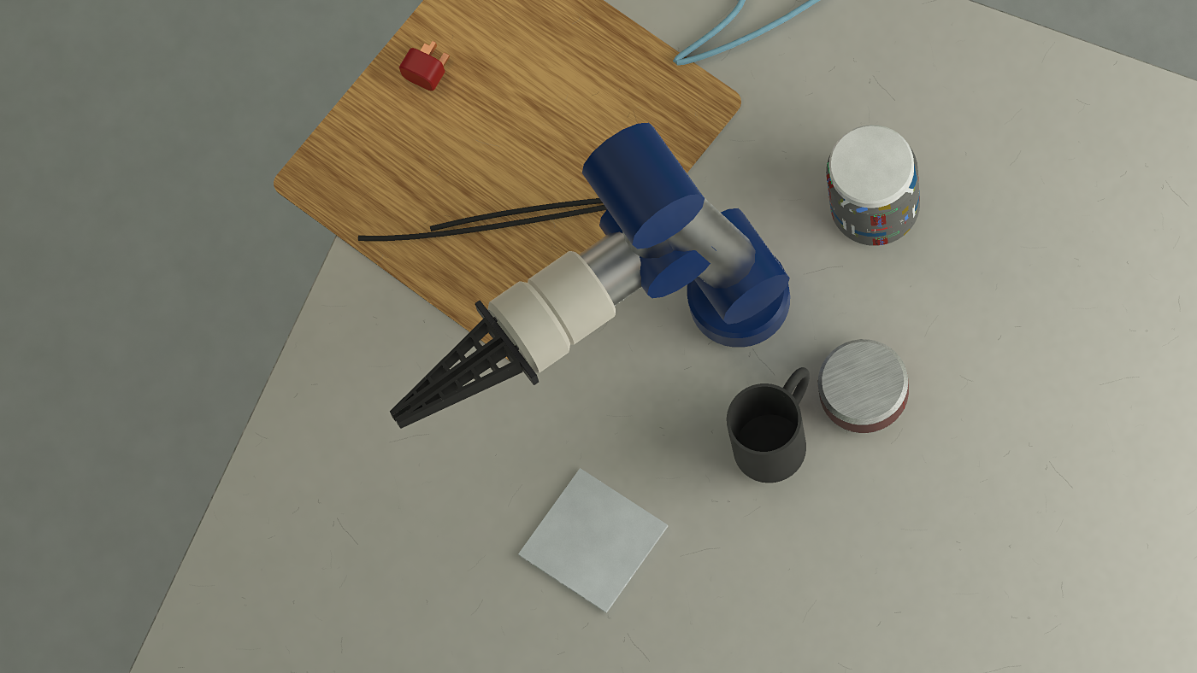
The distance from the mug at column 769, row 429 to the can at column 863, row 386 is 0.1 m.
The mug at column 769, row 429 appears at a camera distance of 3.8 m.
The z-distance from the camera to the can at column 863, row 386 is 3.8 m.
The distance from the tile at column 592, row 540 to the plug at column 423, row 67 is 0.5 m.
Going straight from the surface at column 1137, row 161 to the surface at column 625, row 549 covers 0.6 m.
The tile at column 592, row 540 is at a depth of 3.8 m.
